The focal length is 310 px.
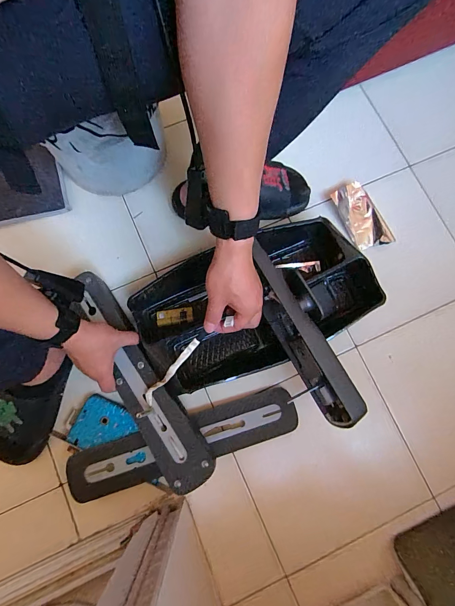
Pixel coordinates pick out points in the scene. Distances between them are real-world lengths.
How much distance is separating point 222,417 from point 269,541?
227 mm

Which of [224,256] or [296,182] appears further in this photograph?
[296,182]

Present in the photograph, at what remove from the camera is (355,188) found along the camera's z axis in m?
0.626

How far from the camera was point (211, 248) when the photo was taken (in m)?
0.601

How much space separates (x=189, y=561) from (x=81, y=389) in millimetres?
343

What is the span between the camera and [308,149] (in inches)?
36.50

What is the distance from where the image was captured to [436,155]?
2.881 ft

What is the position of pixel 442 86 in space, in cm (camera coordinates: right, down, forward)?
(57.4, -57.6, 85.7)

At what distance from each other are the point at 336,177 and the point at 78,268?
27.88 inches

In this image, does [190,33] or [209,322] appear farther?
[209,322]

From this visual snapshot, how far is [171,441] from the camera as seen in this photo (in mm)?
475

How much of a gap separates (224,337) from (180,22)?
45.7 centimetres

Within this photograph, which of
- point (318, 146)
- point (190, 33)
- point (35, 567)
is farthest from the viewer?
point (318, 146)

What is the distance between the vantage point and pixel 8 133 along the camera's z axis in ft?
1.027

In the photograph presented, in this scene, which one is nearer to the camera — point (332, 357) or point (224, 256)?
point (224, 256)

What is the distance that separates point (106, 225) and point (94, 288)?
15.7 cm

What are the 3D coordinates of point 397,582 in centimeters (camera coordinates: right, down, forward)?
(28.2, 46.4, 49.5)

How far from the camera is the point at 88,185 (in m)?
0.628

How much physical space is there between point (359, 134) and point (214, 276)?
0.713 metres

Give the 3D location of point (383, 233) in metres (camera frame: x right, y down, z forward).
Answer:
(0.308, -0.136, 0.619)

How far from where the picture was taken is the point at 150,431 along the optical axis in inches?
19.21

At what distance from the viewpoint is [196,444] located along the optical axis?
47.2 cm

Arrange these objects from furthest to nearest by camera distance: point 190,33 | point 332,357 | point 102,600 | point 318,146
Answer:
point 318,146
point 332,357
point 102,600
point 190,33
